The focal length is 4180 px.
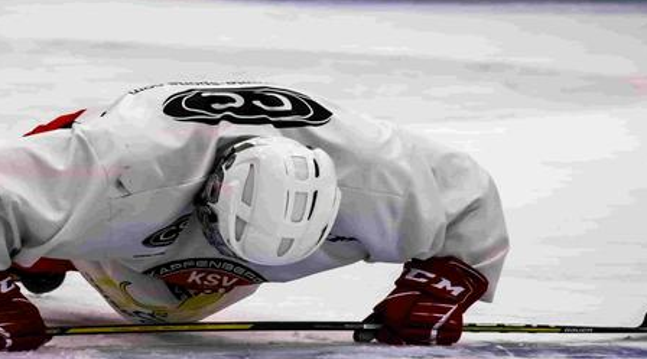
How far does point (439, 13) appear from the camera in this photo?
29.4 m

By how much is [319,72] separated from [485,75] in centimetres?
85

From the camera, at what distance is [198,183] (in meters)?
7.96

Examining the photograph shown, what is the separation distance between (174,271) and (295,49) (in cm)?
1506

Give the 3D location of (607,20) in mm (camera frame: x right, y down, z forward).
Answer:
(1905, -1067, 28137)

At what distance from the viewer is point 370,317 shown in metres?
8.68

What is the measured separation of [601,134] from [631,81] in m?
4.30

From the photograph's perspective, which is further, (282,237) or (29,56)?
(29,56)

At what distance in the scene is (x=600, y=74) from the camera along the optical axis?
21.2m

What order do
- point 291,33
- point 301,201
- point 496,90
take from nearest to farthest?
1. point 301,201
2. point 496,90
3. point 291,33

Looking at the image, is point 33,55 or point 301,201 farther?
point 33,55

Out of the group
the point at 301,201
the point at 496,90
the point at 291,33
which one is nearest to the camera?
the point at 301,201

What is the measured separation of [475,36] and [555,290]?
50.8 ft

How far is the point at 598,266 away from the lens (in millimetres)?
10726

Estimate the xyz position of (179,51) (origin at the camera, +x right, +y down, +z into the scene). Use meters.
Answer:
(-0.79, -0.71, 22.96)

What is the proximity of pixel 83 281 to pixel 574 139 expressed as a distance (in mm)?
5857

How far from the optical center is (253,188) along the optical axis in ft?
25.0

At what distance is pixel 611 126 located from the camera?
1679cm

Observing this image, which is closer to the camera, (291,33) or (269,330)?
(269,330)

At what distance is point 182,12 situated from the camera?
29.2m

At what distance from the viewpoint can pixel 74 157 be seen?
7.93 m

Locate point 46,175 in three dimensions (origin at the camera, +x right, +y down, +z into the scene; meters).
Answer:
(-0.52, -0.01, 7.90)

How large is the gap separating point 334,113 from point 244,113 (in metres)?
0.29
